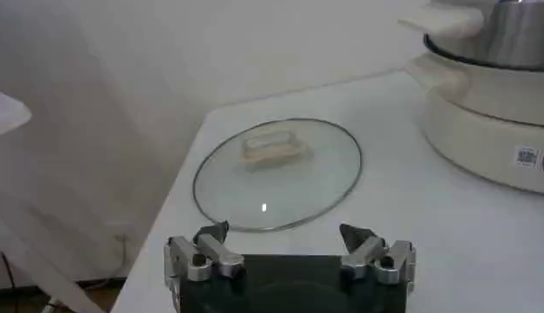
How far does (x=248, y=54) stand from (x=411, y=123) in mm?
387

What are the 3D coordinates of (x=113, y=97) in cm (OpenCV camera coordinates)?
(-42.5, -15.8, 76.3)

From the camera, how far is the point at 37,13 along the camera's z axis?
2.141ft

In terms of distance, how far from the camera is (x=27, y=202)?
1056 mm

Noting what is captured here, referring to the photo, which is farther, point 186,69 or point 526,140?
point 186,69

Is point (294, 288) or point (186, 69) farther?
point (186, 69)

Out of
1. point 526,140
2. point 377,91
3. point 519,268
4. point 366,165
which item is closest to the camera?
point 519,268

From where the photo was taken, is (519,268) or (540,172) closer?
(519,268)

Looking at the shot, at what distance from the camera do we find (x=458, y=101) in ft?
1.084

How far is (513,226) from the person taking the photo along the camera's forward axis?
11.71 inches

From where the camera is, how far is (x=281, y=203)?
40.9 centimetres

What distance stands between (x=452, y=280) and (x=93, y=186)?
1057 millimetres

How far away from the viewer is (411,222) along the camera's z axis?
0.333 m

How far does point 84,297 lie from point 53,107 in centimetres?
68.8

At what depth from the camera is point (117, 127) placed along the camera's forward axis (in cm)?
82.1

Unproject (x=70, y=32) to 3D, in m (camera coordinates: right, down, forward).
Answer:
(-0.476, -0.293, 0.670)

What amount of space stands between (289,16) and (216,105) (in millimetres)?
281

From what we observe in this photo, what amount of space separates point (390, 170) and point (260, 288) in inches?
13.58

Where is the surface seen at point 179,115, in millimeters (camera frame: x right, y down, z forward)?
(-252, -111, 779)

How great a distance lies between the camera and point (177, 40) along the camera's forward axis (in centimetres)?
66.0

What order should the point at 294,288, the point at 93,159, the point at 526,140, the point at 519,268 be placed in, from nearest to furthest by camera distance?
the point at 294,288 < the point at 519,268 < the point at 526,140 < the point at 93,159

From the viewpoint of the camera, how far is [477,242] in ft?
0.965

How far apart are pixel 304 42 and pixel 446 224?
47.5cm
